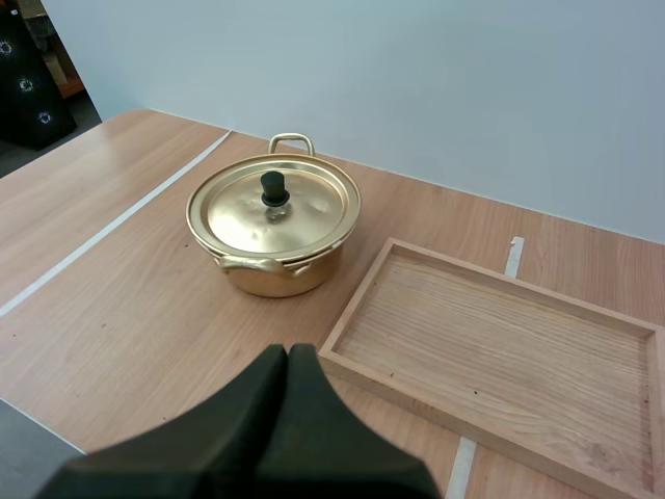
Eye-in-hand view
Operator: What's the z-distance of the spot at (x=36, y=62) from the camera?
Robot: about 1890 millimetres
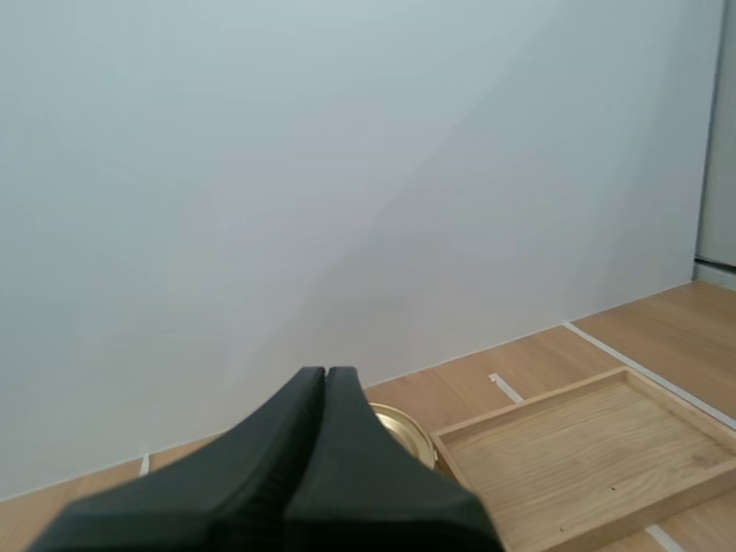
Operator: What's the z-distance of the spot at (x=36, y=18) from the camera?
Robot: about 382 millimetres
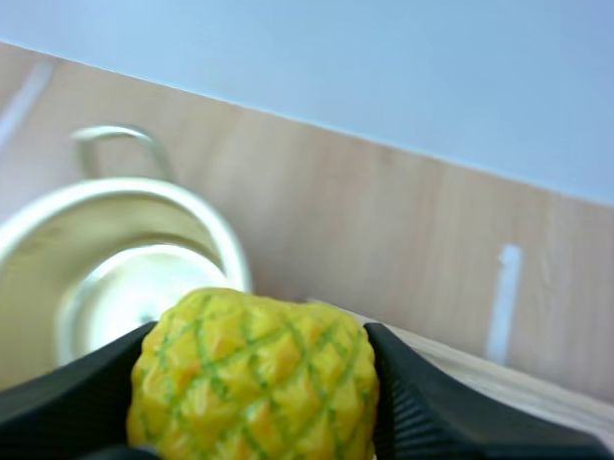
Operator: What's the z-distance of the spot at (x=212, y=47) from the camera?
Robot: about 293 millimetres
